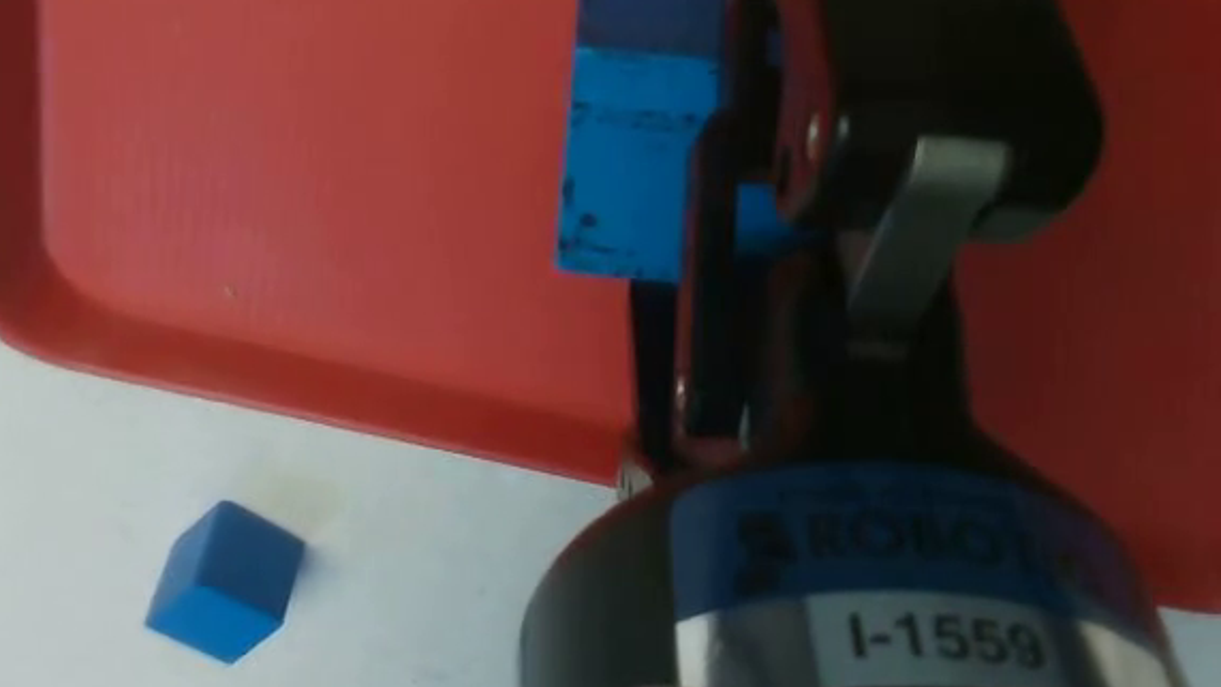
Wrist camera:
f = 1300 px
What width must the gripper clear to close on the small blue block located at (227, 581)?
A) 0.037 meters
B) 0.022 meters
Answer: A)
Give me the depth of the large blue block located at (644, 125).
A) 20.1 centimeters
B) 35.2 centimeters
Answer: A)
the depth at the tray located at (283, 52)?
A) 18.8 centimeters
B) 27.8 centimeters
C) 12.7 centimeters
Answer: B)
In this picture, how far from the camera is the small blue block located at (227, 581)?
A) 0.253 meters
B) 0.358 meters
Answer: B)
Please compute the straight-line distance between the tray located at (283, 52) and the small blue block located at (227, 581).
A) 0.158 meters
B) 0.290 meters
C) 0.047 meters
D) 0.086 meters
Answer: A)
